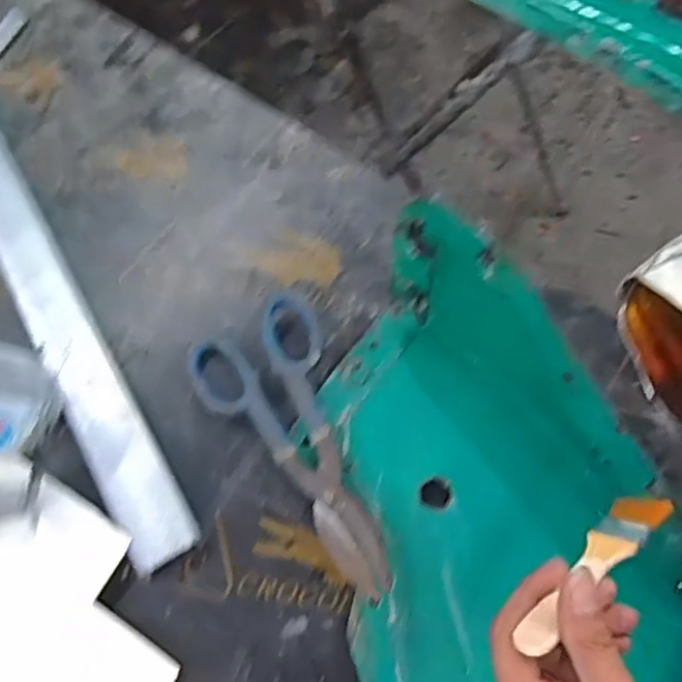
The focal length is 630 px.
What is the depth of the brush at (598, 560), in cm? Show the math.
Edge pixels: (653, 497), (518, 652)
Actual span across the line of sight ≈ 10.7 cm
Apparent span = √((653 - 518)² + (652 - 497)²) = 206 px
Distance = focal length · actual span / apparent span = 630 · 10.7 / 206 = 32.7 cm
